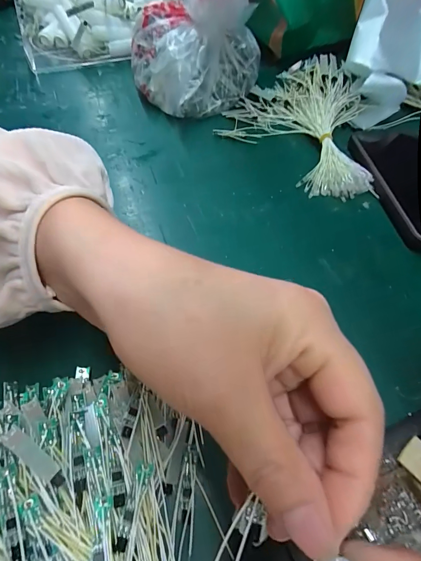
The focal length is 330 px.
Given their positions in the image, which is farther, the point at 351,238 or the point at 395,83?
the point at 395,83

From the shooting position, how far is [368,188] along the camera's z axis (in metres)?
0.319

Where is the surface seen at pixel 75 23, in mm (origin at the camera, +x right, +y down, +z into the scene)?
(-183, -347, 444)

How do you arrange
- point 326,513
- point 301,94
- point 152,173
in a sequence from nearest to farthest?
point 326,513, point 152,173, point 301,94

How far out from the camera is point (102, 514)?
15.3 cm

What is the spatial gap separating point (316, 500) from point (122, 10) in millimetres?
575

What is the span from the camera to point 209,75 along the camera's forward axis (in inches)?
14.33

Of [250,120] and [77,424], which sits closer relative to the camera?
[77,424]

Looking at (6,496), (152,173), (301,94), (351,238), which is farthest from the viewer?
(301,94)

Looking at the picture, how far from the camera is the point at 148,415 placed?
0.589ft

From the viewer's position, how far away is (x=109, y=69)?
452mm

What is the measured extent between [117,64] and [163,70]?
5.45 inches

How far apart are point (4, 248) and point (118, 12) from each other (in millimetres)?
452

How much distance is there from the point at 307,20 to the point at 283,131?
0.177 metres

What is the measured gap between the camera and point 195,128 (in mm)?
376

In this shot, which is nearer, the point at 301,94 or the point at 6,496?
the point at 6,496

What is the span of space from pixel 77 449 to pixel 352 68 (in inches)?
17.40

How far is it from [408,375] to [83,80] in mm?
494

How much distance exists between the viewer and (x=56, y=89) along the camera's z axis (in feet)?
1.416

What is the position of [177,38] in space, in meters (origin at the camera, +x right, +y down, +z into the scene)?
(-0.036, -0.266, 0.361)

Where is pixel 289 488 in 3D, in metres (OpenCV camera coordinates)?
(0.024, 0.063, 0.100)

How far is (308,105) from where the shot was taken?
14.92 inches

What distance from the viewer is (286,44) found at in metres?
0.433
